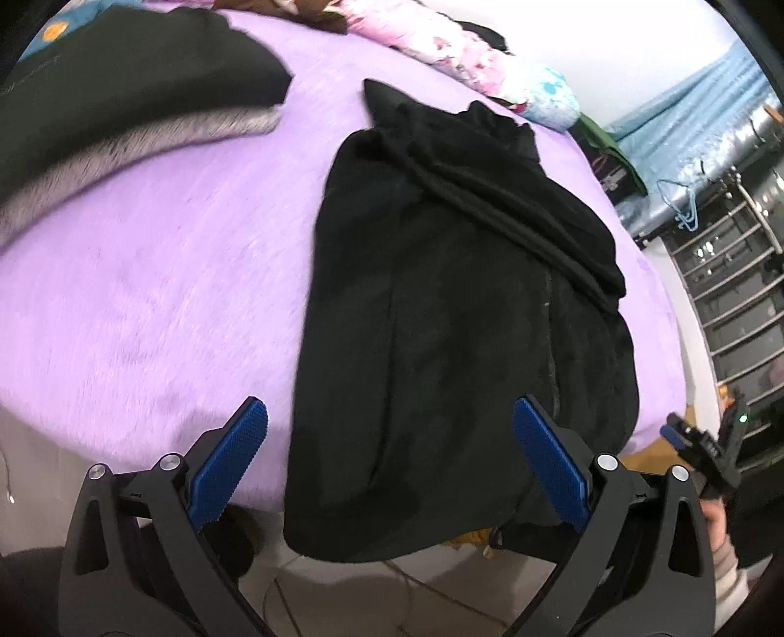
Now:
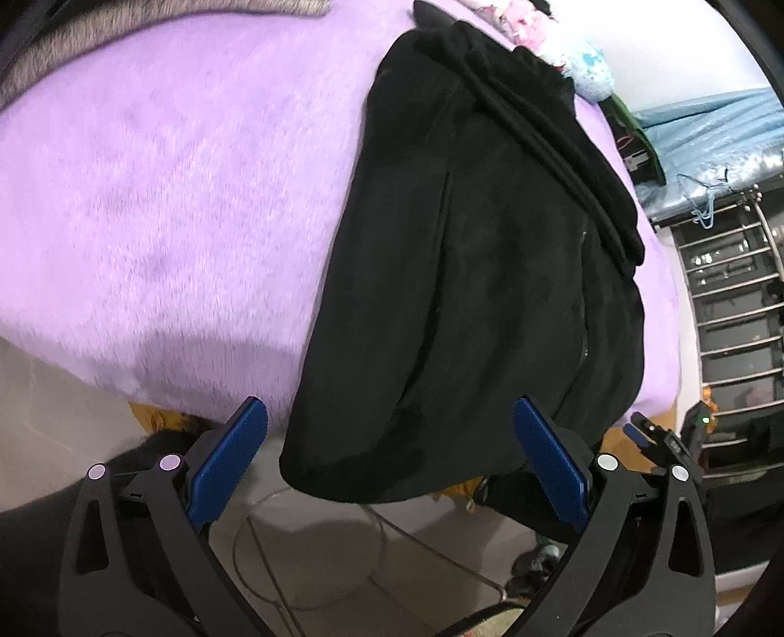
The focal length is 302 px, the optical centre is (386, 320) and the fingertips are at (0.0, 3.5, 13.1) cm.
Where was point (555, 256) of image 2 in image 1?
[515, 330]
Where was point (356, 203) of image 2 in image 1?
[310, 336]
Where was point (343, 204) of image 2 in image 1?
[300, 341]
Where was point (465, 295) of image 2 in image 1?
[416, 392]
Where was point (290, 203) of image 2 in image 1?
[259, 348]
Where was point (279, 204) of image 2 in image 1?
[250, 351]
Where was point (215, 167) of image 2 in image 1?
[198, 324]
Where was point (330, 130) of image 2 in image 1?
[284, 270]
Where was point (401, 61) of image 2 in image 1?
[344, 175]
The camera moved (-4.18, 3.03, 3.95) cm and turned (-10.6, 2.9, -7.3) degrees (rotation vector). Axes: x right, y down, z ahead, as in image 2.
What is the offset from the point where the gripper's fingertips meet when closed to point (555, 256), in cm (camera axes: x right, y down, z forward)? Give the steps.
Match in image 1: (515, 330)
Lens distortion: too large to triangulate
Depth by eye: about 23.5 cm
Right of the camera: about 15.1 cm
Down from the camera: about -5.7 cm
Offset = (right, down, depth) - fingertips = (15.1, -5.7, 23.5) - (0.0, 3.5, 13.1) = (15.1, -9.2, 10.4) cm
Is that point where the fingertips would close? no
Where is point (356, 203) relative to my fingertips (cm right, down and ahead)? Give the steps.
Match in image 1: (310, 336)
Lens distortion: too large to triangulate
Depth by eye: about 14.7 cm
Right of the camera: about -1.5 cm
Down from the camera: about -6.0 cm
Offset = (right, down, depth) - fingertips = (-1.5, -6.0, 14.7) - (0.0, 3.5, 13.1) = (-1.5, -9.5, 1.6) cm
Is that point where the fingertips would close? no
